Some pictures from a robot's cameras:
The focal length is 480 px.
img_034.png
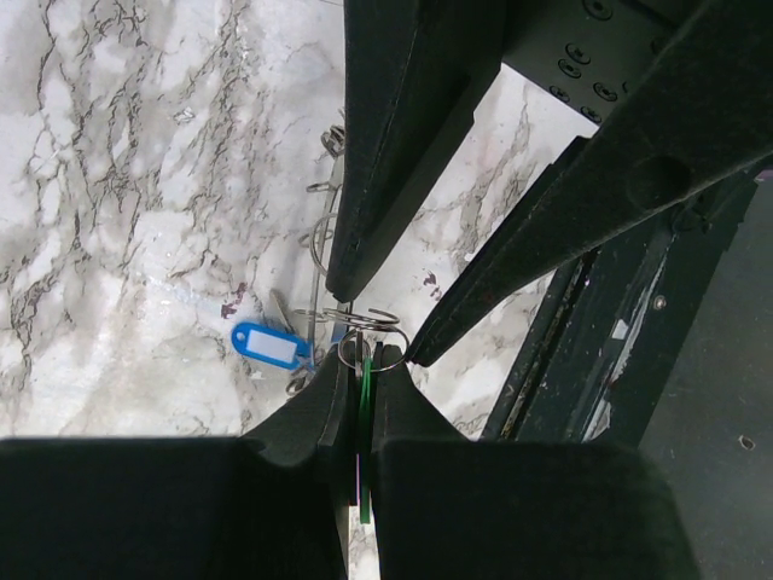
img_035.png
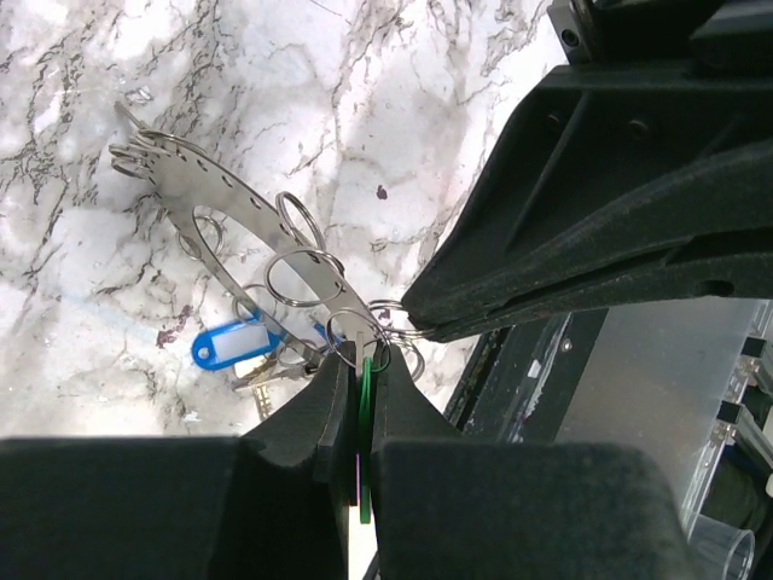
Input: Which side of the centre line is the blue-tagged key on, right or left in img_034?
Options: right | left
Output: left
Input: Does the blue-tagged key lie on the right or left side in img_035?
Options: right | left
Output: left
